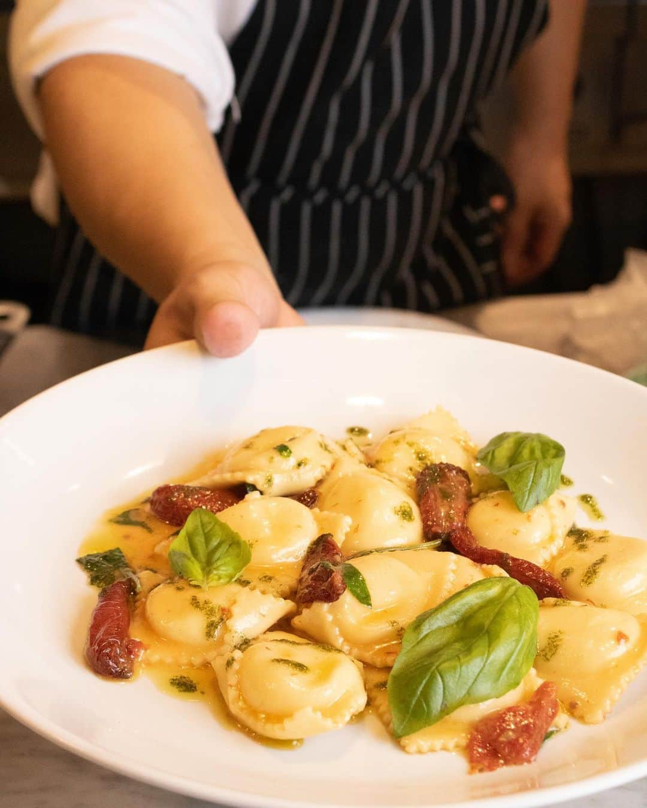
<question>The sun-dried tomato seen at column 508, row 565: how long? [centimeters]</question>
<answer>My estimate is 4.8 cm.</answer>
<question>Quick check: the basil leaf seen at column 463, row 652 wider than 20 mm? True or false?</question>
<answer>true</answer>
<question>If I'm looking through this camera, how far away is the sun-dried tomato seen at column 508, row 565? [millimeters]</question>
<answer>Depth: 486 mm.</answer>
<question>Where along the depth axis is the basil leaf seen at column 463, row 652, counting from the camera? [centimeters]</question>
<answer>Approximately 41.2 cm.</answer>
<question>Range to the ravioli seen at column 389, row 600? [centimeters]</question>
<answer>The depth is 46.3 cm.</answer>
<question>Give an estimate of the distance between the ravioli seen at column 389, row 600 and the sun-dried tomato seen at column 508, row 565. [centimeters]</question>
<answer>Around 5.1 cm.</answer>
